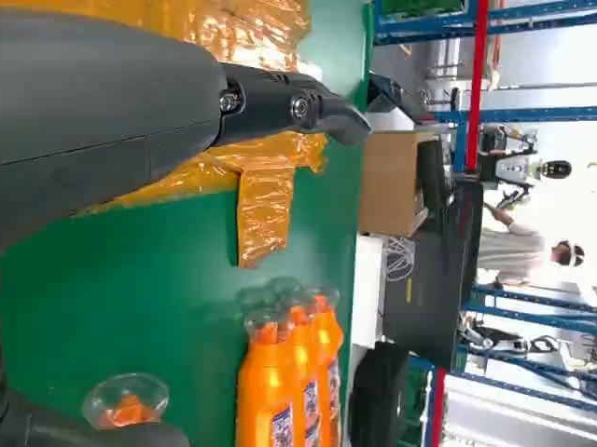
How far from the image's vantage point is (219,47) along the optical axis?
1.361 ft

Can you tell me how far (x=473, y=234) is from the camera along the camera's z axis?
54.41 inches

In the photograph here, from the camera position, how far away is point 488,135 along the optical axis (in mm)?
3213

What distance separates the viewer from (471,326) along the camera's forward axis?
3.627m

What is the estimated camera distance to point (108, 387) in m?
0.321

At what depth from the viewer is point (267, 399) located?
47.6 cm

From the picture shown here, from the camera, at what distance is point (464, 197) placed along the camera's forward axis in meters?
1.342
